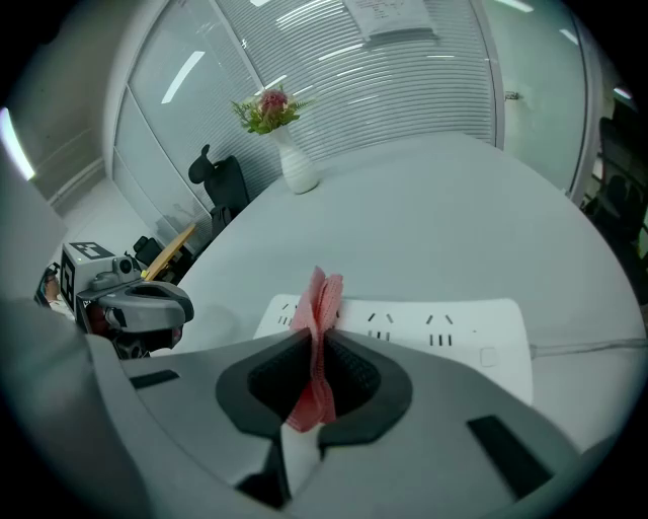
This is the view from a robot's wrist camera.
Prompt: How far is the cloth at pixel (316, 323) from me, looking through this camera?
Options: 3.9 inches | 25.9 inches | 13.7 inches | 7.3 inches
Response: 3.9 inches

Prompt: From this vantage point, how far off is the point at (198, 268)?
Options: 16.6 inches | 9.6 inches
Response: 16.6 inches

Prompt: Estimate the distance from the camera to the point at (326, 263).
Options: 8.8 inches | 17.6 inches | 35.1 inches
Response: 8.8 inches

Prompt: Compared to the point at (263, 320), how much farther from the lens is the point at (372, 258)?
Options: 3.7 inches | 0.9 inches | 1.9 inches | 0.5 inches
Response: 1.9 inches

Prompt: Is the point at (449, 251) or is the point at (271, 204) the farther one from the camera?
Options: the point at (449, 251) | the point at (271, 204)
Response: the point at (271, 204)

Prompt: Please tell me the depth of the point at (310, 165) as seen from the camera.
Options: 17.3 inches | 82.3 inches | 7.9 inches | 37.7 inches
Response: 17.3 inches

